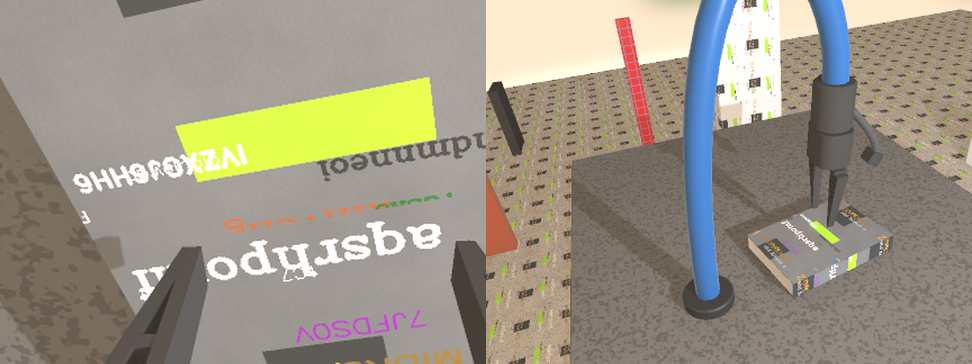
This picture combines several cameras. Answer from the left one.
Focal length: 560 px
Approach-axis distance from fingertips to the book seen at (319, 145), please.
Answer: About 1.8 in, forward only.
